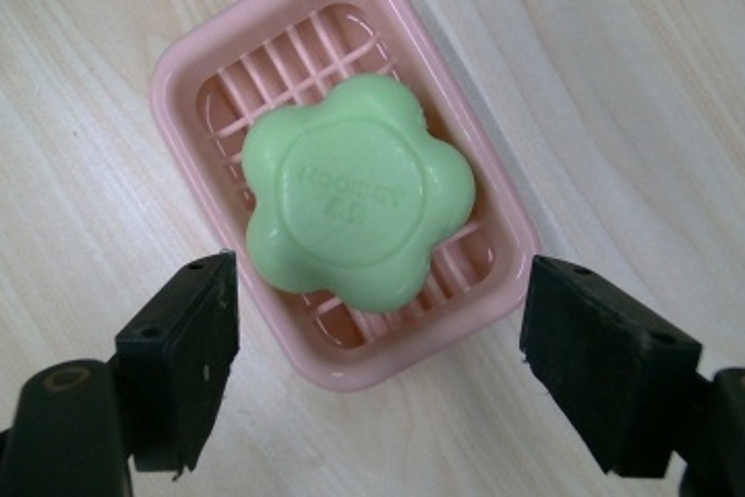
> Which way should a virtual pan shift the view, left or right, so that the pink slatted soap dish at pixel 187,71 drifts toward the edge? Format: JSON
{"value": "right"}
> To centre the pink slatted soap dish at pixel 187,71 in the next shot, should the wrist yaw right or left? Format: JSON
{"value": "left"}
